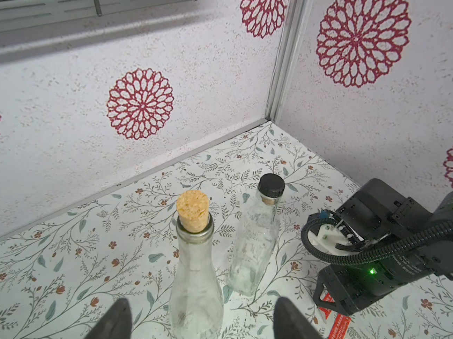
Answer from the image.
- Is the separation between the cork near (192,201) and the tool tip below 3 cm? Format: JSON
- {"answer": false}
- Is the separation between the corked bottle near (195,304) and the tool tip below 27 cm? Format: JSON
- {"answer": true}
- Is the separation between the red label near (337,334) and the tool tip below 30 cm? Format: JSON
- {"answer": false}
